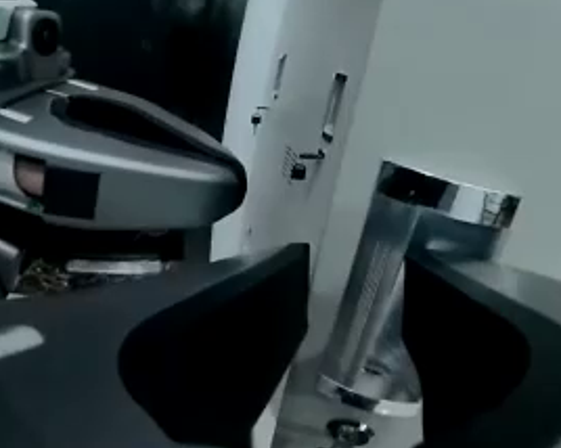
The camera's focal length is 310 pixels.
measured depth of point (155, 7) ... 0.729 metres
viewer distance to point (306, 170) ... 0.540 metres
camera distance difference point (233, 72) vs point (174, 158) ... 0.598 metres
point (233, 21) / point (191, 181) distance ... 0.702 metres
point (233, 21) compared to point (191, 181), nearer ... point (191, 181)
